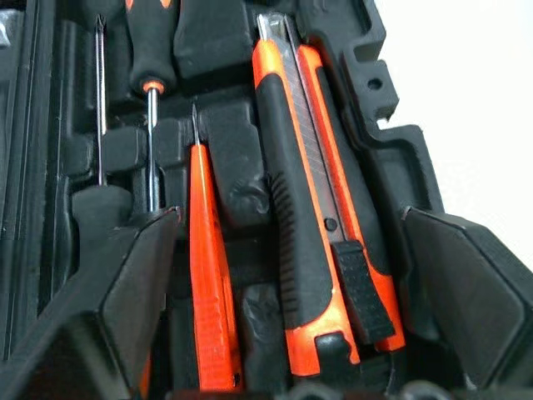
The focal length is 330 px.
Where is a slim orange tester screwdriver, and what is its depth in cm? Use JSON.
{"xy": [207, 283], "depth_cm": 11.0}
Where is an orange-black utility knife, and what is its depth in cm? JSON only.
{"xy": [308, 225], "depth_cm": 10.5}
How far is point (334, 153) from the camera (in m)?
0.118
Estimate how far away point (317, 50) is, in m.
0.136
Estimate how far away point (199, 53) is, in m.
0.141
